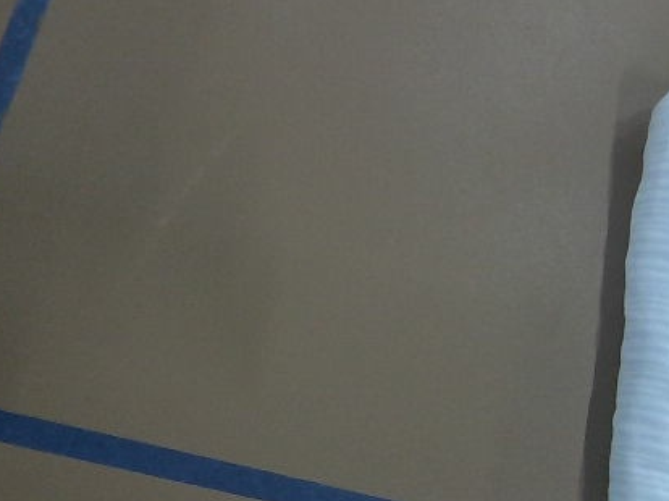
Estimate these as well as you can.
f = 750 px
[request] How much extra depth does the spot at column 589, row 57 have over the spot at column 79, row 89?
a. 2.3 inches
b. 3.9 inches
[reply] a. 2.3 inches
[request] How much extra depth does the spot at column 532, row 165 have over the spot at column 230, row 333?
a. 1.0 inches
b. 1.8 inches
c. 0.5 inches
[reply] b. 1.8 inches
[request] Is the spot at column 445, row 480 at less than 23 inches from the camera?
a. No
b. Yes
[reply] b. Yes
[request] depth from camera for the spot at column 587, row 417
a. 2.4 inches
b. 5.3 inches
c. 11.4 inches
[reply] c. 11.4 inches
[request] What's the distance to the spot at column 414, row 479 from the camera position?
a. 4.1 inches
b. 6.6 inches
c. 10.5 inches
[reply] c. 10.5 inches
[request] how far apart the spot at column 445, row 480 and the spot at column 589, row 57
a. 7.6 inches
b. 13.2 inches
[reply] a. 7.6 inches
